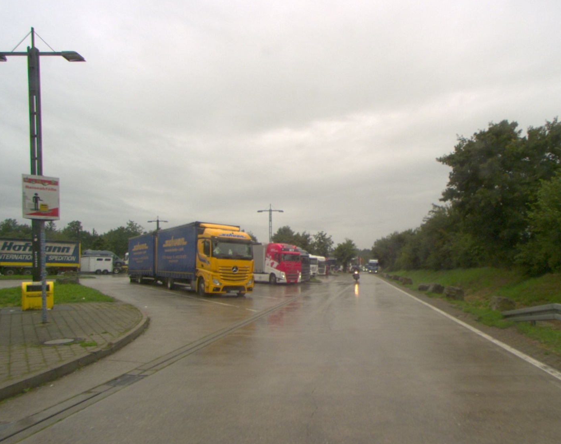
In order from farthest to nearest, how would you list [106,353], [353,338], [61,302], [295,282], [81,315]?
[295,282], [61,302], [81,315], [353,338], [106,353]

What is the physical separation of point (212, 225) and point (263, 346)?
14.1 meters

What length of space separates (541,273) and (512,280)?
2.55 m

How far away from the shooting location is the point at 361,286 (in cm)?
2976

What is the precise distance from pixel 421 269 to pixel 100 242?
227 feet

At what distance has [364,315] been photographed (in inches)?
470

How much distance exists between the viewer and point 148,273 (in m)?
29.3

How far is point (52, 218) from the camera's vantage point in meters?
9.60

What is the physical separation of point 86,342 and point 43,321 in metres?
3.19

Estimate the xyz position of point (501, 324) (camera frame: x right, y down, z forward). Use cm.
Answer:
(617, 282, 898)

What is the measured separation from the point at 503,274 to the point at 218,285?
1566cm

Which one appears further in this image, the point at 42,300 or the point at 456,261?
the point at 456,261

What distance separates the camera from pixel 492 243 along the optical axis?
20360 millimetres

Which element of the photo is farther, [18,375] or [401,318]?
[401,318]

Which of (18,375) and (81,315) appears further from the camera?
(81,315)

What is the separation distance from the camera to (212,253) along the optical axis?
1907 centimetres

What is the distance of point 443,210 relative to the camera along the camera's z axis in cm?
3253

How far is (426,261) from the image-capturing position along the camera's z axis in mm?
37278

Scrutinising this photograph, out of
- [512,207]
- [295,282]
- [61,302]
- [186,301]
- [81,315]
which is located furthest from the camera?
[295,282]

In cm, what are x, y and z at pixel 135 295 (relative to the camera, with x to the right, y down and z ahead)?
(-774, 415, 2115)

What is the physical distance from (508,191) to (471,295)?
5761 mm

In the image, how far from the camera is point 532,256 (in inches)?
580

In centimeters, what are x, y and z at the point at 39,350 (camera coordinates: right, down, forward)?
(-441, 245, 735)
